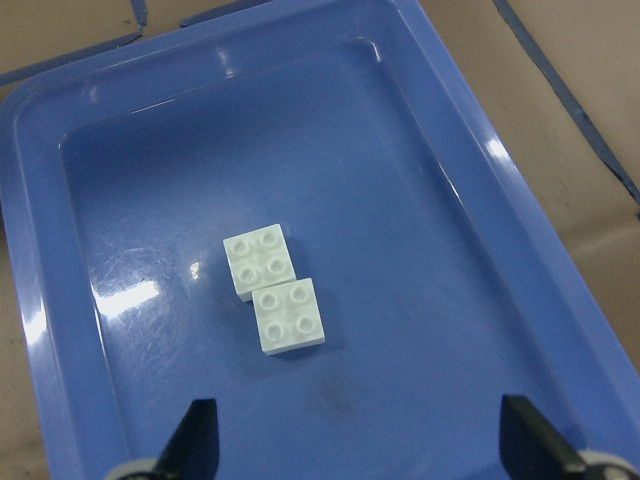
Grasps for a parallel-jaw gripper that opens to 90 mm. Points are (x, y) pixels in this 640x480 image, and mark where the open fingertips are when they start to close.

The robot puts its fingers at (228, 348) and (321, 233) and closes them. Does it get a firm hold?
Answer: Yes

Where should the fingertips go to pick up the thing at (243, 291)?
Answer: [[226, 310], [328, 273]]

